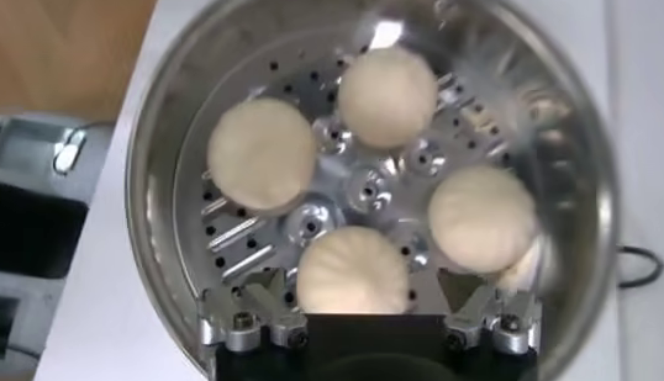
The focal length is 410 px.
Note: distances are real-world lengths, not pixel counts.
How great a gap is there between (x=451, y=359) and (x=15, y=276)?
3.375 feet

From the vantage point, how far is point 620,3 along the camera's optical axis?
0.537m

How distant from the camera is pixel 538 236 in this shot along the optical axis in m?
0.262

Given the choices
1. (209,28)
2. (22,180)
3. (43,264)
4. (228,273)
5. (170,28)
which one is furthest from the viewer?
(22,180)

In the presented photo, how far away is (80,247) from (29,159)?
29.36 inches

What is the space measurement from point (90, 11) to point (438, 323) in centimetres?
158.2

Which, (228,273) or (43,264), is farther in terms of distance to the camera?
(43,264)

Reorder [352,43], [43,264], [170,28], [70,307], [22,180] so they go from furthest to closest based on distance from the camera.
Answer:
[22,180] → [43,264] → [170,28] → [70,307] → [352,43]

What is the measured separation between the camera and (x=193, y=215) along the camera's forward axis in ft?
0.939

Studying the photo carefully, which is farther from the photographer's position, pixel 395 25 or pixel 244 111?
pixel 395 25

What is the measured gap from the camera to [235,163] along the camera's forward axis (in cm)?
26.7

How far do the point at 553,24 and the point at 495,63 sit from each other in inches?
13.18

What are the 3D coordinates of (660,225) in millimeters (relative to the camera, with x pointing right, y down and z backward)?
(393, 41, -468)

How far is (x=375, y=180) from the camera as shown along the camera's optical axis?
0.997 feet

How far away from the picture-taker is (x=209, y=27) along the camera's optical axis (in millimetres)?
246

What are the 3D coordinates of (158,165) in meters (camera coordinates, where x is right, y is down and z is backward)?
(-0.107, -0.015, -0.251)

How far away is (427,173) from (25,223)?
2.671 feet

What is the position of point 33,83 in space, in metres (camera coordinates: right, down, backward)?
(-0.929, -0.335, -1.269)

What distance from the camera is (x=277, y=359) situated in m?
0.139

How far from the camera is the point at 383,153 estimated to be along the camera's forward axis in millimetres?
308

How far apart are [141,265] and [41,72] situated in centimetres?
139.9

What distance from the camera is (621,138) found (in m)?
0.491

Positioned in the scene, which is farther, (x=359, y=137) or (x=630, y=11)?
(x=630, y=11)
